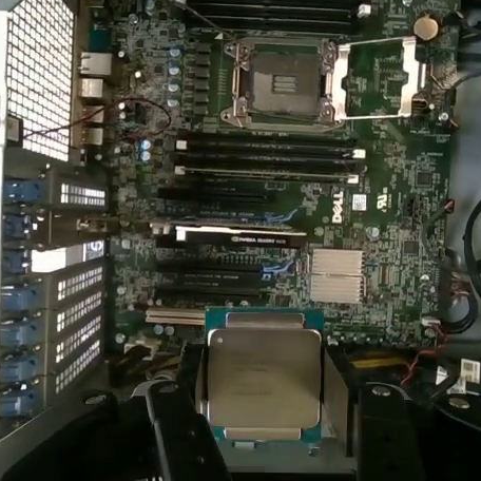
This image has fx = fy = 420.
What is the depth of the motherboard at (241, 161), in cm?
35.7
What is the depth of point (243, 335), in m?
0.157
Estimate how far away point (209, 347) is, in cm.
15.8
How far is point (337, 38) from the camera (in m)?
0.346
